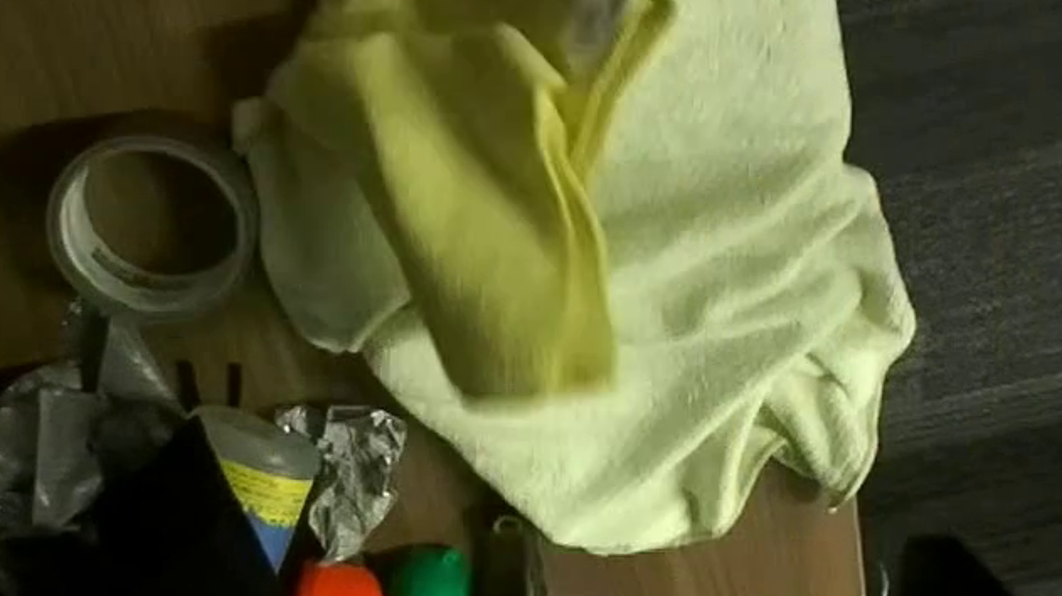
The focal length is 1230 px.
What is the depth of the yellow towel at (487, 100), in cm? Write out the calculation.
Physical span: about 14.3 cm
Endpoints: (279, 69), (608, 119)
Apparent span = sqrt((608 - 279)^2 + (119 - 69)^2) = 333 px
Distance = focal length * physical span / apparent span = 1230 * 14.3 / 333 = 52.8 cm
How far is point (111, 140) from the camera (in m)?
0.526
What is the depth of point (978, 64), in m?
1.355
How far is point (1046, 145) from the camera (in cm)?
140.6
